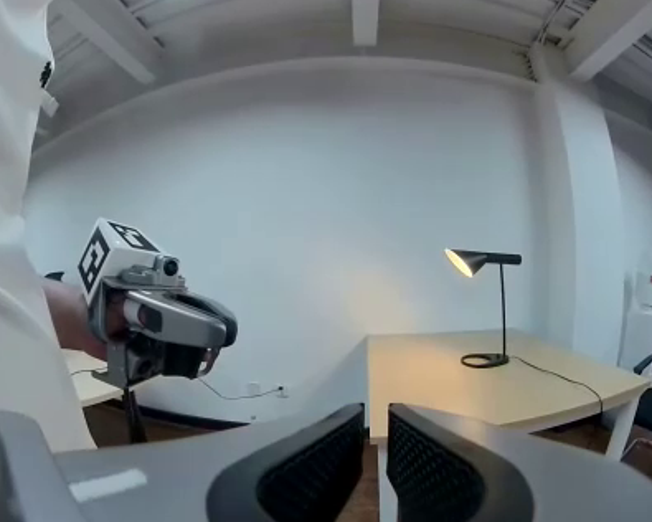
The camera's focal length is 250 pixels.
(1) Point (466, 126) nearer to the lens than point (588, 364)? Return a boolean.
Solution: false
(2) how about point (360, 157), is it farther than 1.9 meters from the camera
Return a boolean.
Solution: false
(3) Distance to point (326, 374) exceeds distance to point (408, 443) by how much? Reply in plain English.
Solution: Point (326, 374) is farther from the camera than point (408, 443) by 1.3 meters.
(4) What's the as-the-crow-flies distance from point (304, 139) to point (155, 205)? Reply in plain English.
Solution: The vector from point (304, 139) to point (155, 205) has a length of 1.1 meters.
